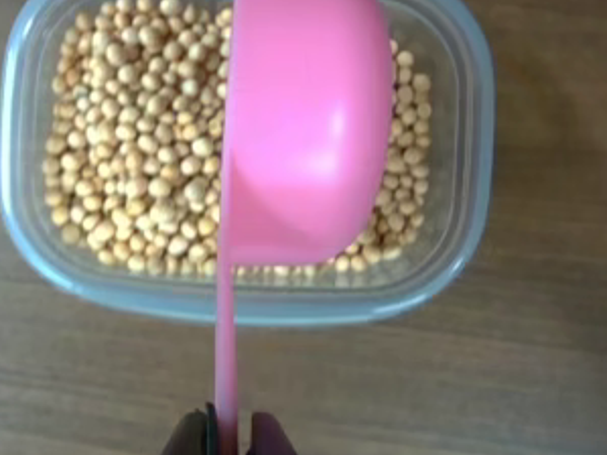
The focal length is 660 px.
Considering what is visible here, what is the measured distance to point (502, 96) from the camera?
29.2 centimetres

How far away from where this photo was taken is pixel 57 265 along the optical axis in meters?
0.21

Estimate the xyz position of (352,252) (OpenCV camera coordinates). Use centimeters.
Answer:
(1.7, 0.9, 24.7)

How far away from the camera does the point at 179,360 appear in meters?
0.28

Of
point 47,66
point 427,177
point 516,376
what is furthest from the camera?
point 516,376

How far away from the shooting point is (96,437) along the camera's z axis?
0.28 m

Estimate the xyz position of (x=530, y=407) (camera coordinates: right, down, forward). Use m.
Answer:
(0.097, 0.077, 0.298)

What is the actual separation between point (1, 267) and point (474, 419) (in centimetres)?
21.6

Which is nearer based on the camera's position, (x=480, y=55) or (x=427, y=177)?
(x=480, y=55)

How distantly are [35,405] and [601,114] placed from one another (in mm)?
276

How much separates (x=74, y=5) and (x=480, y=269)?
0.643 ft

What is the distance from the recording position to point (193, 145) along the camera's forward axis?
0.23 m

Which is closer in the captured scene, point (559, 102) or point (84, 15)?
point (84, 15)

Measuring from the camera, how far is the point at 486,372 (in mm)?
296

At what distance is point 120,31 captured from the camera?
0.22 m

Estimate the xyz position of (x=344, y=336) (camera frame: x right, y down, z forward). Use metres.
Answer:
(0.017, 0.047, 0.290)

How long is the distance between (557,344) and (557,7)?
14.6 cm

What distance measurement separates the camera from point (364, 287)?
0.23m

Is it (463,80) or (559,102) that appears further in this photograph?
(559,102)

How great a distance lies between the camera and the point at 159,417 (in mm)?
284

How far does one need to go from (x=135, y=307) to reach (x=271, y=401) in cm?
9.9

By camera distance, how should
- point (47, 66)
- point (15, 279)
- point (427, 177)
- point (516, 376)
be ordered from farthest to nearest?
point (516, 376) > point (15, 279) > point (427, 177) > point (47, 66)

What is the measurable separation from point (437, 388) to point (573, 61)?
0.15 m
